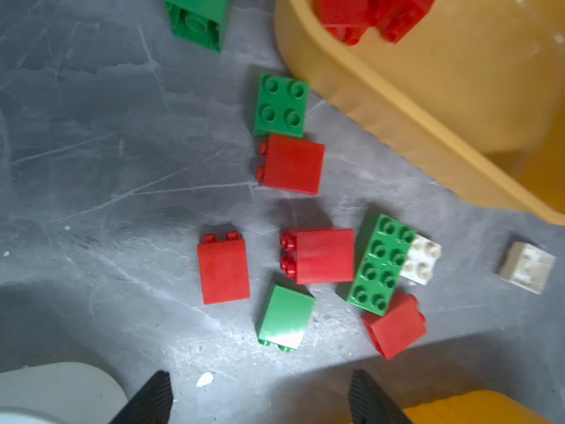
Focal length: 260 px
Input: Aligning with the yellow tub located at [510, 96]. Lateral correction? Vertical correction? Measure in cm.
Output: You'd go 19.4 cm to the right and 8.6 cm up.
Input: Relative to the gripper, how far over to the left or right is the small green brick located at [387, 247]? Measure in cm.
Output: Looks like 8.7 cm to the right.
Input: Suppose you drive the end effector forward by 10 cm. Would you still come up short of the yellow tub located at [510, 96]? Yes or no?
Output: yes
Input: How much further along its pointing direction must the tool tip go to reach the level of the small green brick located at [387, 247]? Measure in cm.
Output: It's 10.0 cm.
